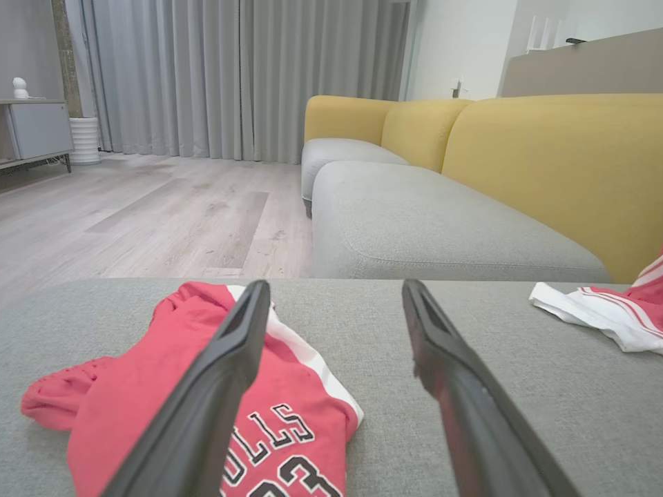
Q1. Is it the spot at pixel [385, 76] or the spot at pixel [498, 34] that's farther from the camera?
A1. the spot at pixel [385, 76]

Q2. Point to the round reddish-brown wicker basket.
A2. not found

Q3. Find a yellow backrest. Give the pixel, then the depth in m.
A3. [581, 172], 0.81 meters

